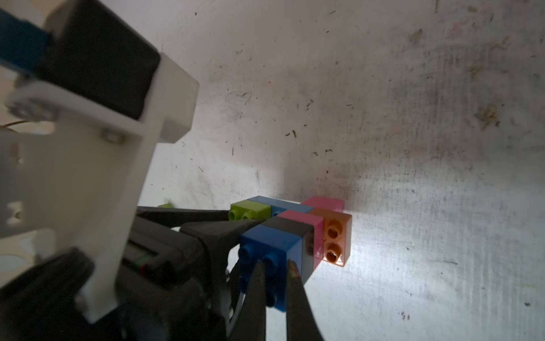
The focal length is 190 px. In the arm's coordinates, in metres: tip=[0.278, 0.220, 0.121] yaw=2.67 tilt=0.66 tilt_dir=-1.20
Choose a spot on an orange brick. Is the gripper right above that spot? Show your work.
Orange brick: at (335, 236)
Spot straight below the gripper: (278, 275)
Error right in the picture: about 0.014 m
Error up in the picture: about 0.001 m
Picture right, in the arm's axes = (cos(yaw), sin(yaw)) = (cos(2.67), sin(2.67)) = (-0.891, 0.454)
Picture up, in the arm's axes = (-sin(yaw), cos(yaw)) = (-0.454, -0.891)
Move = error right * picture right + error up * picture up = 0.014 * (-0.891, 0.454) + 0.001 * (-0.454, -0.891) = (-0.013, 0.005) m
Target = tip + move = (0.278, 0.220) + (-0.013, 0.005) = (0.265, 0.225) m
Length of the move = sqrt((-0.013)^2 + 0.005^2) = 0.014 m
Lined up (within 0.02 m)? 0.014 < 0.02, so yes
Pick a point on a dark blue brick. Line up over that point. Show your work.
Dark blue brick: at (265, 242)
Spot straight below the gripper: (278, 275)
Error right in the picture: about -0.007 m
Error up in the picture: about 0.013 m
Picture right, in the arm's axes = (cos(yaw), sin(yaw)) = (cos(2.67), sin(2.67)) = (-0.891, 0.454)
Picture up, in the arm's axes = (-sin(yaw), cos(yaw)) = (-0.454, -0.891)
Move = error right * picture right + error up * picture up = -0.007 * (-0.891, 0.454) + 0.013 * (-0.454, -0.891) = (0.000, -0.015) m
Target = tip + move = (0.278, 0.220) + (0.000, -0.015) = (0.278, 0.205) m
Length of the move = sqrt(0.000^2 + (-0.015)^2) = 0.015 m
Lined up before the move (within 0.02 m)? 0.015 < 0.02, so yes
